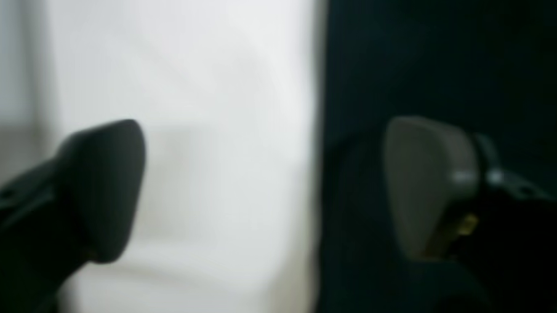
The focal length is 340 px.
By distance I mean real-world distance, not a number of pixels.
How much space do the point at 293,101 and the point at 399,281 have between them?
0.464 feet

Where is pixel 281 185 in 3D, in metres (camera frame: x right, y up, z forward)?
(0.002, -0.022, 0.250)

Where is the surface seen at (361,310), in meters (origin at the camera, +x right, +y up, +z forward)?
(0.057, -0.107, 0.230)

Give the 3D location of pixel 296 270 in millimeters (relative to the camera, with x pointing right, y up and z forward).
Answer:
(13, -84, 247)

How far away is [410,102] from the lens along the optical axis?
0.214 metres

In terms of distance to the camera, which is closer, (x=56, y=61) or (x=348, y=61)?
(x=348, y=61)

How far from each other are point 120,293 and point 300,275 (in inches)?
6.93

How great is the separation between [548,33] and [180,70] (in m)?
0.251

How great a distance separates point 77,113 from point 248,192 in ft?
0.628

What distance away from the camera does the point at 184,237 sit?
282 mm

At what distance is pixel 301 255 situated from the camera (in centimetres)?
24.5

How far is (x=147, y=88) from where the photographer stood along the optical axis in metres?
0.293

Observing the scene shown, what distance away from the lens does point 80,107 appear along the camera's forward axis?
31.7cm

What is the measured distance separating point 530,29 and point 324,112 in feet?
0.411

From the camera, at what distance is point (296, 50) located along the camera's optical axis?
241mm

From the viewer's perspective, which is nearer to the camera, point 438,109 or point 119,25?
point 438,109

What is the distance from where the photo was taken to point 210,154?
27.1 centimetres

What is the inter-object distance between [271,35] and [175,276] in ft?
0.700

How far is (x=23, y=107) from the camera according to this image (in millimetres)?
343

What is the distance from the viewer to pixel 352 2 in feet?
0.731

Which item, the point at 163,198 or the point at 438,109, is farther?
the point at 163,198
